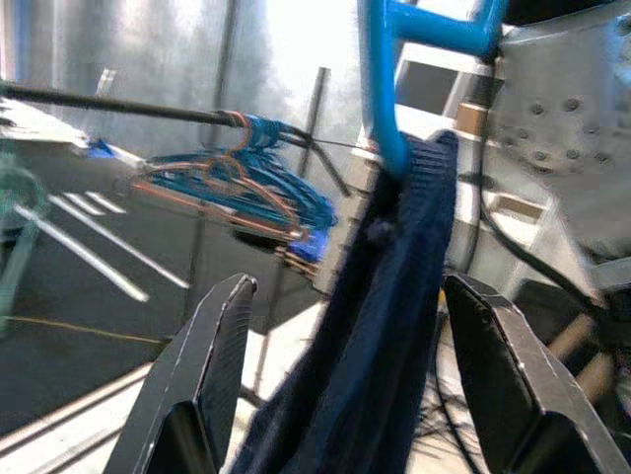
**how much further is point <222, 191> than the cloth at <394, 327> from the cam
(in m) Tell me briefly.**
How much farther point <222, 191> is than the cloth at <394, 327> from the camera: 0.568 m.

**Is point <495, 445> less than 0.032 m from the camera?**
no

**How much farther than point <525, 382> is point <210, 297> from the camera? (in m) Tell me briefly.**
The depth gap between point <525, 382> and the farther point <210, 297> is 0.022 m.

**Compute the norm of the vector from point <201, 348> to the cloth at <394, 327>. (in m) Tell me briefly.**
Point <201, 348> and the cloth at <394, 327> are 0.043 m apart.

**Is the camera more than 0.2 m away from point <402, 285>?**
no

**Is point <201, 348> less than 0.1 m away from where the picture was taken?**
yes

